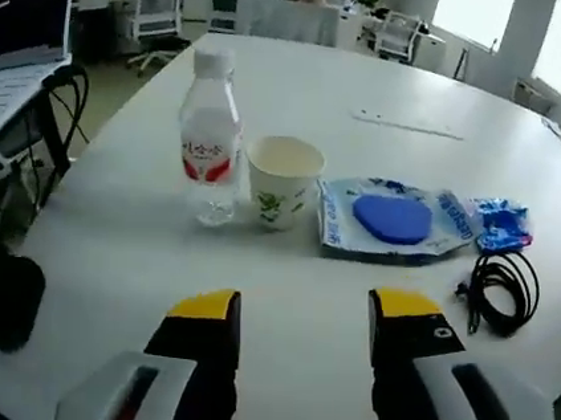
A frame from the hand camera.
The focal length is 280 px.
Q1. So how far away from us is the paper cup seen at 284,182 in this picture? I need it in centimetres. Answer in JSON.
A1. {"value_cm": 24.5}

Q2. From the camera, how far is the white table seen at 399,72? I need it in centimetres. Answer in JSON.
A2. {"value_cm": 86.4}

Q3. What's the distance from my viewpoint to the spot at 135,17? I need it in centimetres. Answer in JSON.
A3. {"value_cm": 195.6}

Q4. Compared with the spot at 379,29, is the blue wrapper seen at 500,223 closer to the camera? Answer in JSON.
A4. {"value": true}

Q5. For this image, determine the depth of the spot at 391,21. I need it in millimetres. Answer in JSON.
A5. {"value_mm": 2584}

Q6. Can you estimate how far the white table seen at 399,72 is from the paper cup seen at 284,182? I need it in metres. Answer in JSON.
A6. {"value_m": 0.890}

